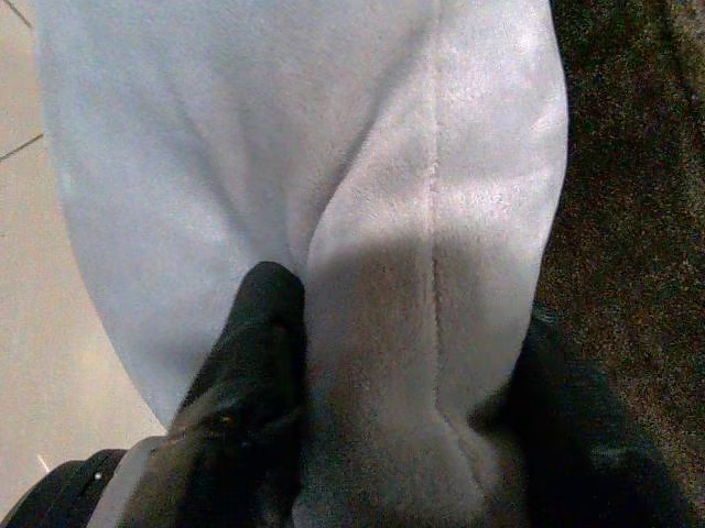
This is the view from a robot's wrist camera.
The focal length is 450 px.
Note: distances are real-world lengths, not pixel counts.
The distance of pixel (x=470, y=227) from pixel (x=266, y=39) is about 50 mm.
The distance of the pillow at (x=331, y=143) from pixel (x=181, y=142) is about 49 mm.
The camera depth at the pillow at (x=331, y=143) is 74 mm.
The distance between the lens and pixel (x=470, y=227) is 62 mm.
